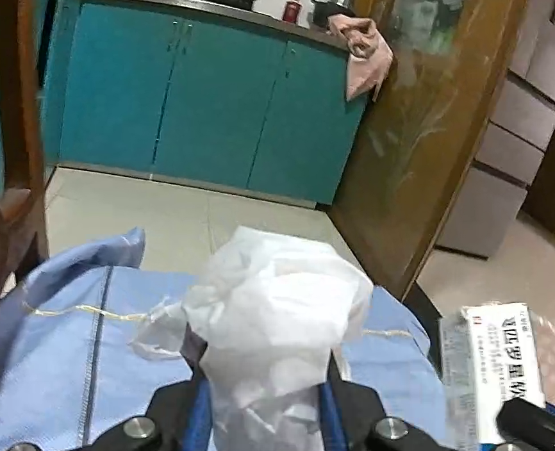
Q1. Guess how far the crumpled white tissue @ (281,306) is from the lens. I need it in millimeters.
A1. Looks like 106 mm.

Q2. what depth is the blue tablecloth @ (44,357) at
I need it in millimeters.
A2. The blue tablecloth @ (44,357) sits about 251 mm away.

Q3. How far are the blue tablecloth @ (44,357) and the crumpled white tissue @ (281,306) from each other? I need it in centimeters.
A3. About 24.3 cm.

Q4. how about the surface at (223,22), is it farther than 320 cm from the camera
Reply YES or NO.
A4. NO

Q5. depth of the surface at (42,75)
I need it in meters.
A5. Around 1.008 m.

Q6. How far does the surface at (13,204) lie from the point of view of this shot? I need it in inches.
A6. Roughly 10.2 in from the viewpoint.

